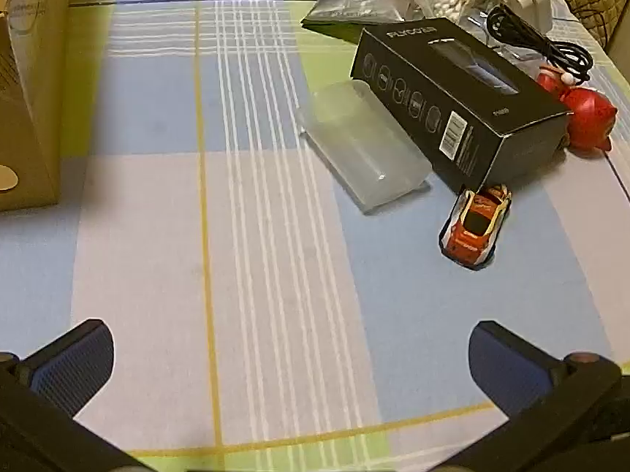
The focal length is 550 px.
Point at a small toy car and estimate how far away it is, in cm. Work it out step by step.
Pixel: (475, 219)
Opposite edges: (450, 214), (498, 231)
Span in the image = sqrt((498 - 450)^2 + (231 - 214)^2) = 51 px
Physical span: about 2.9 cm
Depth = focal length * physical span / span in the image = 550 * 2.9 / 51 = 31.3 cm
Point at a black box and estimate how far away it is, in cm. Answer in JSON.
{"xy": [475, 113], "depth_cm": 28.8}
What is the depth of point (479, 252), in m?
0.285
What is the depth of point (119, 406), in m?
0.228
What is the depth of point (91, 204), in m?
0.294
